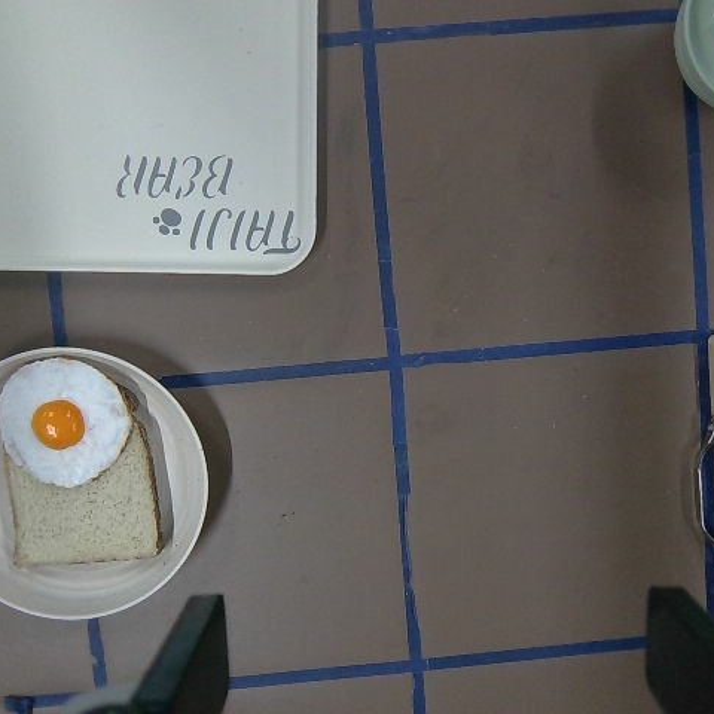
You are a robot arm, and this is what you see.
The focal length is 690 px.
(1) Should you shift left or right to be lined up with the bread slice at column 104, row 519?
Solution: left
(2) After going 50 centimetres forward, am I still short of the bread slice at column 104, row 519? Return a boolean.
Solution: false
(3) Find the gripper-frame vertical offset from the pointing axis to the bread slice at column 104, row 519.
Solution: 9.9 centimetres down
